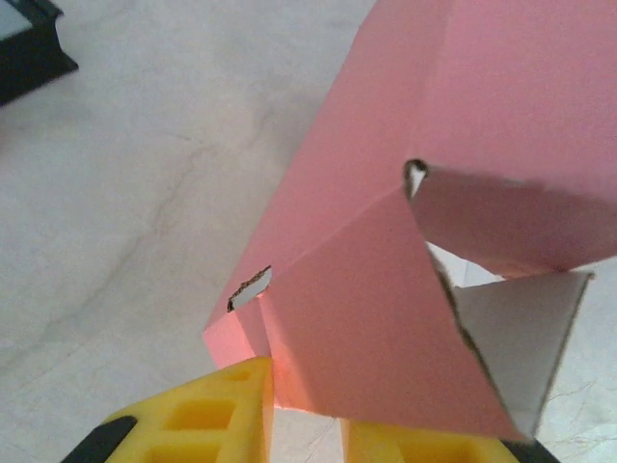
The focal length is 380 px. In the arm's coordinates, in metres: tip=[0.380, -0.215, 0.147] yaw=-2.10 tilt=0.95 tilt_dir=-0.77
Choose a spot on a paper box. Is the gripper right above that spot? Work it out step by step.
Paper box: at (496, 92)
Spot straight below the gripper: (306, 376)
Gap right in the image: about 0.005 m
Gap up in the image: about 0.031 m
Image right, in the arm's axes = (cos(yaw), sin(yaw)) = (cos(-2.10), sin(-2.10)) = (-0.505, -0.863)
Image up, in the arm's axes = (-sin(yaw), cos(yaw)) = (0.863, -0.505)
Move = gap right * image right + gap up * image up = 0.005 * (-0.505, -0.863) + 0.031 * (0.863, -0.505) = (0.024, -0.020) m
Goal = tip + move = (0.380, -0.215) + (0.024, -0.020) = (0.404, -0.235) m
Length of the move = sqrt(0.024^2 + (-0.020)^2) = 0.031 m
Lined up (within 0.02 m)? 0.031 >= 0.02, so no
